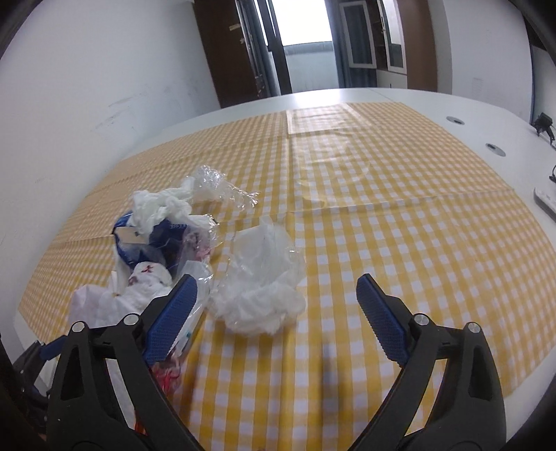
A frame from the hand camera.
**Question:** Which one is less deep in the scene, the point at column 319, row 44 or the point at column 414, row 227? Reply in plain English.
**Answer:** Comparing the point at column 319, row 44 and the point at column 414, row 227, the smaller distance from the camera belongs to the point at column 414, row 227.

**Question:** In this image, which is closer: the point at column 165, row 235 or the point at column 101, row 285? Reply in plain English.
**Answer:** Looking at the point at column 165, row 235 and the point at column 101, row 285, the camera sits closer to the point at column 165, row 235.

**Question:** What is the distance between the camera and the point at column 376, row 390? Reply in plain English.
**Answer:** Looking through the camera, the point at column 376, row 390 is about 11.4 cm away.

**Question:** What distance is the point at column 152, row 220 from the camera at? Reply in plain English.
**Answer:** The point at column 152, row 220 appears at a camera distance of 20.7 cm.

**Question:** Taking depth into account, what's the distance between the point at column 328, row 384 and the point at column 152, row 220? Reply in plain English.
**Answer:** A string stretched from the point at column 328, row 384 to the point at column 152, row 220 would measure 23.2 cm.

**Question:** Quick one: depth of the point at column 328, row 384? Reply in plain English.
**Answer:** From the lens, the point at column 328, row 384 is about 12.8 cm away.

